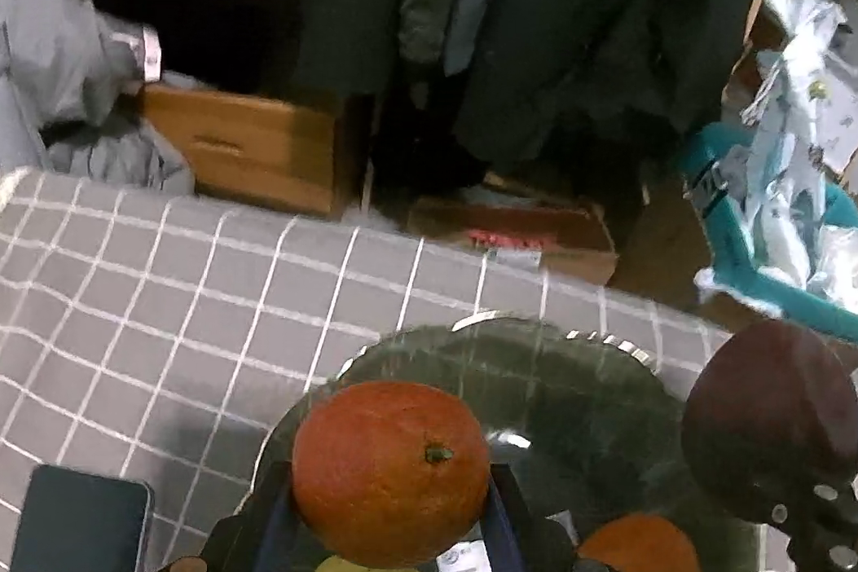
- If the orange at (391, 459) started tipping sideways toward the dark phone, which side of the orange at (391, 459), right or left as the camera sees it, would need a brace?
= left
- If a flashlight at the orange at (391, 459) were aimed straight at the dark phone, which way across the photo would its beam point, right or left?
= left
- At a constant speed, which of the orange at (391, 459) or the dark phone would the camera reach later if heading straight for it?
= the dark phone
